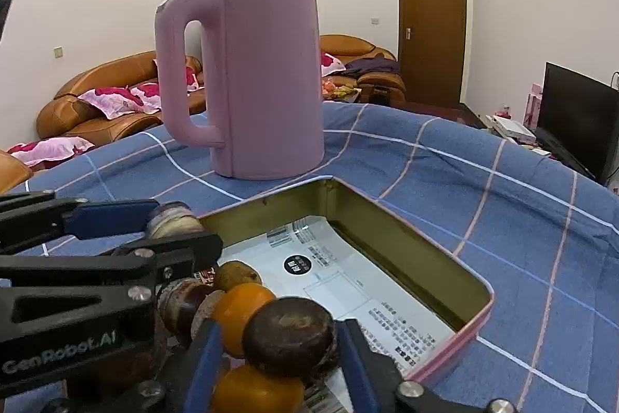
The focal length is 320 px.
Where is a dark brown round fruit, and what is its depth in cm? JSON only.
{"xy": [289, 336], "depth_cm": 11.3}
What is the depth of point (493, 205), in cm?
24.9
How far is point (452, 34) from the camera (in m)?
2.95
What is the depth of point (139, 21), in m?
2.48
